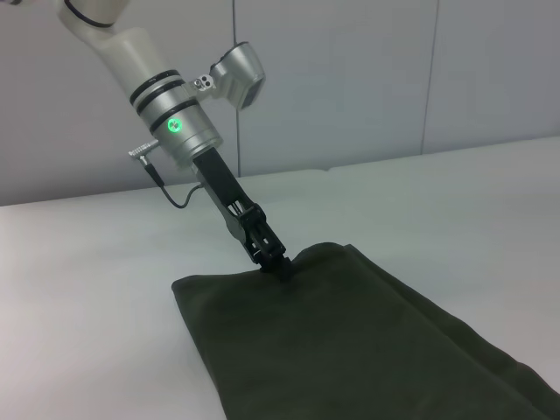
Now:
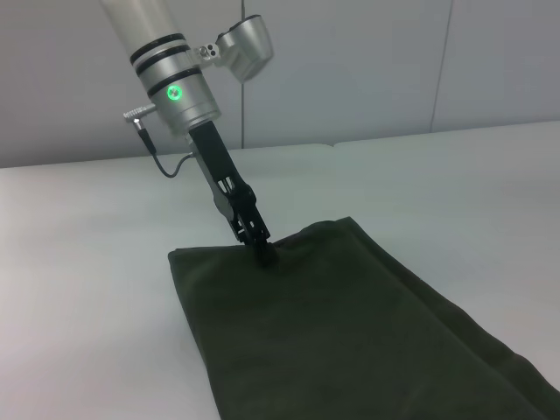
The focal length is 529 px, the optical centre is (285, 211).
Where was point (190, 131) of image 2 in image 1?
[194, 160]
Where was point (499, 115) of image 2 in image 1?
[487, 134]
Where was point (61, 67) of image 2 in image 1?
[61, 107]
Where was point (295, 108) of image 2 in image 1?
[289, 136]
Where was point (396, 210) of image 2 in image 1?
[394, 229]
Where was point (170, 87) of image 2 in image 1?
[170, 120]
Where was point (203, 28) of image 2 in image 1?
[197, 64]
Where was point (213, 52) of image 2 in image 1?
[207, 83]
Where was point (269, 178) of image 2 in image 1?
[268, 205]
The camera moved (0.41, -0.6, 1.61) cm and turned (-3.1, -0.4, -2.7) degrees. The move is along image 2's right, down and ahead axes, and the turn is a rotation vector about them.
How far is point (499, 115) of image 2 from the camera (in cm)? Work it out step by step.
In image 1: (487, 134)
Lens distortion: small
Corrected for the turn = (487, 134) rotated by (3.1, 0.4, 2.7) degrees = (497, 114)
Parallax in x = 497 − 499 = -2 px, too small to triangulate
Depth by eye ≈ 109.1 cm
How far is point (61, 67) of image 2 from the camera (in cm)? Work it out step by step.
In image 1: (61, 107)
Lens distortion: small
Corrected for the turn = (61, 107) rotated by (3.1, 0.4, 2.7) degrees = (68, 67)
Parallax in x = 68 − 61 = 7 px, too small to triangulate
Depth by eye ≈ 79.7 cm
